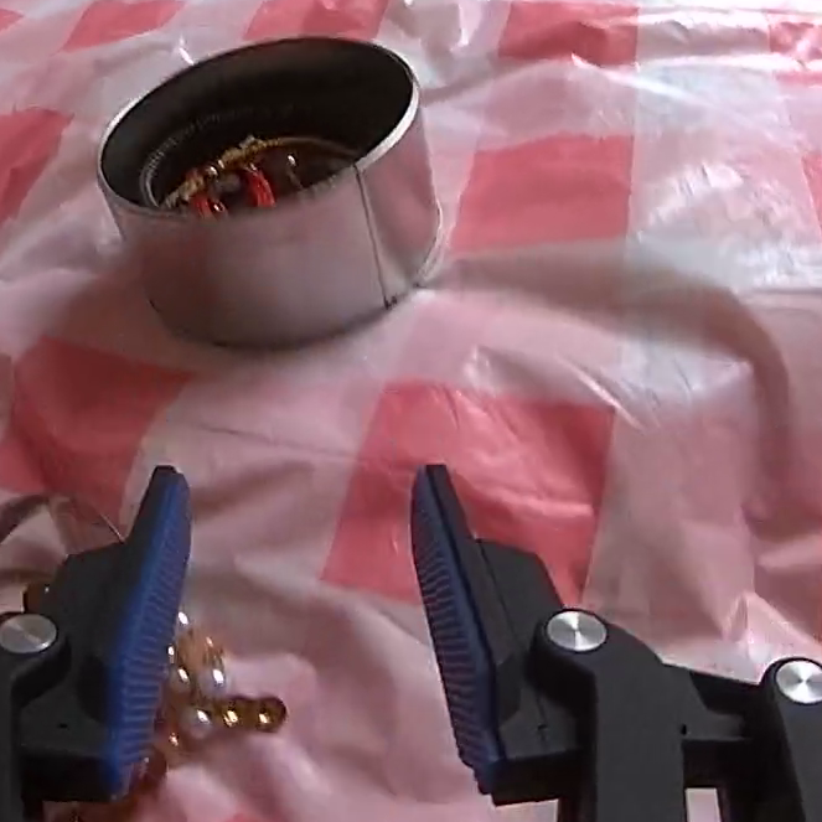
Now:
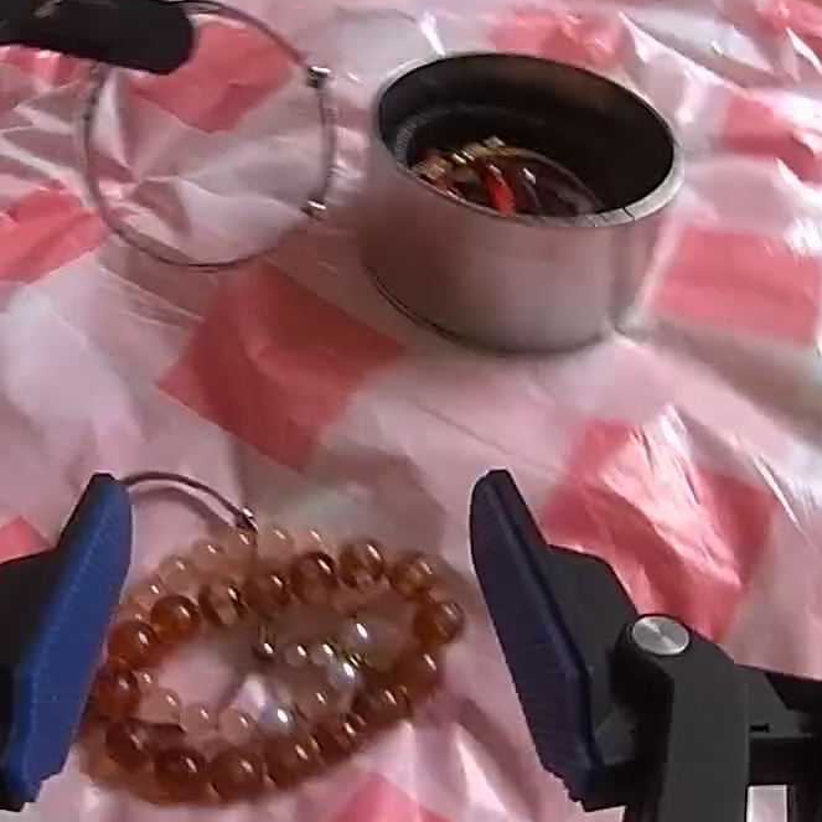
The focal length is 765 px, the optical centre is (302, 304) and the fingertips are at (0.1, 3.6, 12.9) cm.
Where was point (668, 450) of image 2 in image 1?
[476, 395]
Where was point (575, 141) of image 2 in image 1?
[329, 112]
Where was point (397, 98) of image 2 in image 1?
[133, 133]
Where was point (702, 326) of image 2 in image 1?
[503, 252]
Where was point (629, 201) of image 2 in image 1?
[362, 155]
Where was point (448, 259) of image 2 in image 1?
[204, 275]
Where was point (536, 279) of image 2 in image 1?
[293, 264]
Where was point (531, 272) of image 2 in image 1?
[286, 259]
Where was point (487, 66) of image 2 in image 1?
[217, 70]
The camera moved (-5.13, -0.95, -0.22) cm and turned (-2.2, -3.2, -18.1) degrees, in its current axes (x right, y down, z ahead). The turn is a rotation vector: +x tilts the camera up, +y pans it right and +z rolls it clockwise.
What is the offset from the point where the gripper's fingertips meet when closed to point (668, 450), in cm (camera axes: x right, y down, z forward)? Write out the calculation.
Match in image 1: (476, 395)
Lens distortion: too large to triangulate
Depth ≈ 17.9 cm
Right of the camera ≈ 9.5 cm
Down from the camera ≈ 3.8 cm
Offset = (right, down, depth) - fingertips = (9.5, 3.8, 17.9) - (0.1, 3.6, 12.9) = (9.4, 0.2, 5.0) cm
Between the fingers? no
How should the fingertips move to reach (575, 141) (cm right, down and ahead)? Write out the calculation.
Match in image 1: (329, 112)
Lens distortion: too large to triangulate
Depth ≈ 25.0 cm
Right of the camera ≈ 9.5 cm
Down from the camera ≈ -5.7 cm
Offset = (right, down, depth) - fingertips = (9.5, -5.7, 25.0) - (0.1, 3.6, 12.9) = (9.4, -9.3, 12.1) cm
Between the fingers? no
